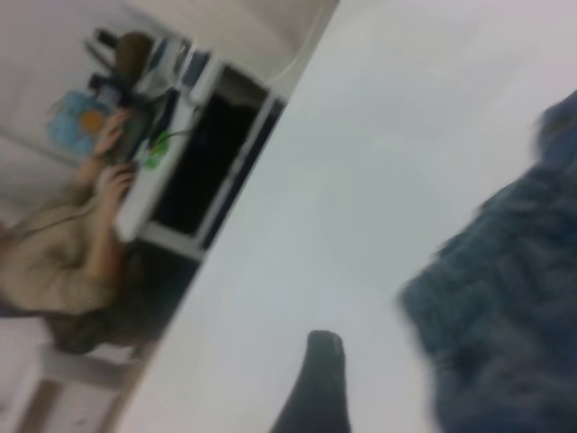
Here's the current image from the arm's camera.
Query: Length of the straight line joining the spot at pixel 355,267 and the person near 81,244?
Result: 1522 millimetres
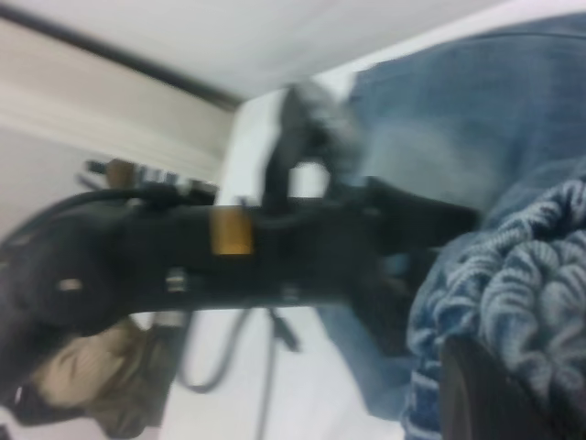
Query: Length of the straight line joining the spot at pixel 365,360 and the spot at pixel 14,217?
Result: 2814 millimetres
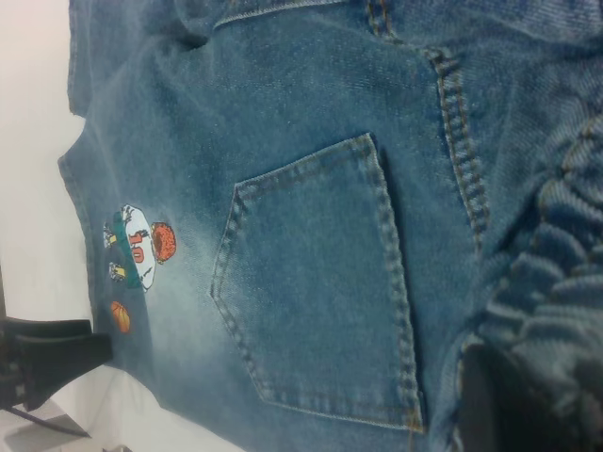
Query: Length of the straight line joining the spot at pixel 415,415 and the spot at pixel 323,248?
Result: 76 millimetres
